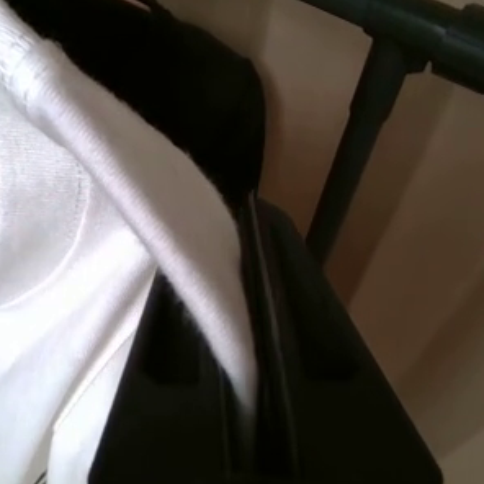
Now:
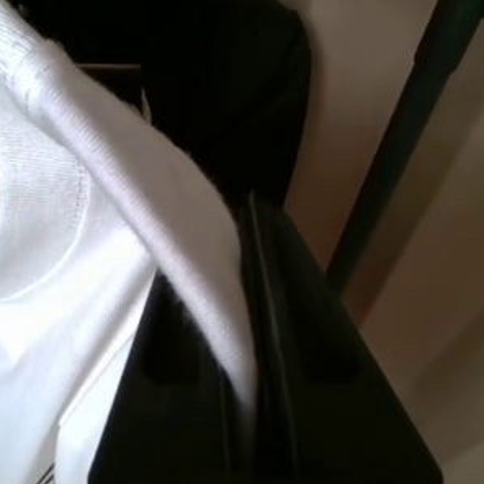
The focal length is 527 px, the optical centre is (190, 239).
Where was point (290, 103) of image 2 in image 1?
[247, 142]
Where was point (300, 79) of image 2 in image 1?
[255, 119]
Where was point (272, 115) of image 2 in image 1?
[230, 153]
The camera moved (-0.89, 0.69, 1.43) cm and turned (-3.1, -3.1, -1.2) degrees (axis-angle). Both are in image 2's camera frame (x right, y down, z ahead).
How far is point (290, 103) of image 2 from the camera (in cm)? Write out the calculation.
Match in image 1: (247, 142)
Lens distortion: small
With the camera's turn undone = (247, 142) rotated by (3.1, 3.1, 1.2) degrees = (279, 113)
Disparity in x = 279 - 290 = -11 px
Pixels from centre = 279 - 190 = 89 px
Depth = (focal length * move right - pixels from centre * move ahead) / disparity = (527 * (-0.89) - 89 * 1.43) / (-11) = (-469.03 - 127.27) / (-11) = -596.3 / (-11) = 54.2 cm
